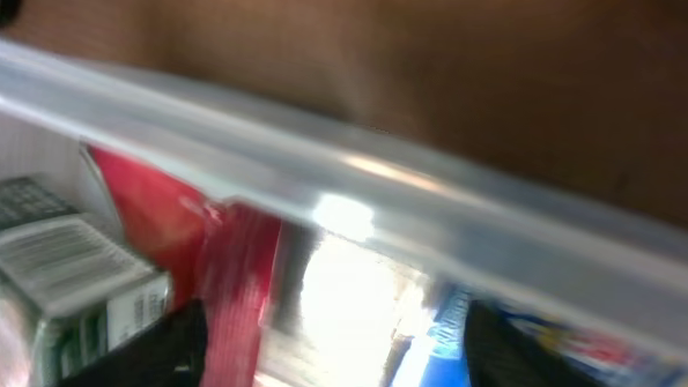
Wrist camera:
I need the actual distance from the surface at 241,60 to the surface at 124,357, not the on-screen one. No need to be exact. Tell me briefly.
11 centimeters
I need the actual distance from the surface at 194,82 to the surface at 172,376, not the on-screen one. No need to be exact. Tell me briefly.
11 centimeters
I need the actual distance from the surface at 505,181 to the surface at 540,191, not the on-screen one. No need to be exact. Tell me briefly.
1 centimeter
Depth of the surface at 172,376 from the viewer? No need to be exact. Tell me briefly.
Around 8 centimeters.
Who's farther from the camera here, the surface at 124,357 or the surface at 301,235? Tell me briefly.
The surface at 301,235 is further away.
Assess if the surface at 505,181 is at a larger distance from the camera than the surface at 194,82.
no
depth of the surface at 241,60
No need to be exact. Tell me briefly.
About 14 centimeters.
